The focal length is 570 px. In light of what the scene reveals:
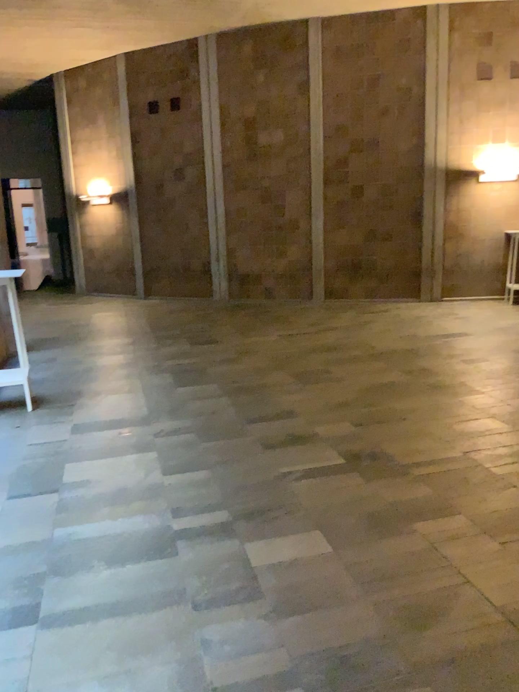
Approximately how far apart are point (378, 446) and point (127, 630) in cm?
212

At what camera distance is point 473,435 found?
391cm

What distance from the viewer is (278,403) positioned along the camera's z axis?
4.72 metres

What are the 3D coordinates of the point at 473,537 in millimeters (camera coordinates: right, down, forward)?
(1013, 941, 2711)

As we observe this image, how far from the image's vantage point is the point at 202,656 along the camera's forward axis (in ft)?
6.74

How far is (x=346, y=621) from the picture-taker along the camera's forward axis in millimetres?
2199

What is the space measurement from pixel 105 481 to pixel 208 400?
1485mm

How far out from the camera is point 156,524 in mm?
2951

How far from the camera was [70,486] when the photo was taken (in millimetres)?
3416

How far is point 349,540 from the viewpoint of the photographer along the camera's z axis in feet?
8.98

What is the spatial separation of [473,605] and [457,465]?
1320 millimetres

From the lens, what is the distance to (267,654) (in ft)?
6.74

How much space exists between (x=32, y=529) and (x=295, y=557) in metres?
1.37

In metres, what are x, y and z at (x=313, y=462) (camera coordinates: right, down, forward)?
(0.35, 0.78, 3.62)

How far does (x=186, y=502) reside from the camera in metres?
3.16

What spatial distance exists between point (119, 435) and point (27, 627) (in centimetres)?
197

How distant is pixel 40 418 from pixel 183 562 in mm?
2407

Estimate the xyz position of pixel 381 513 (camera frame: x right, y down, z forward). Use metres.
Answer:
(0.63, 0.90, 2.97)
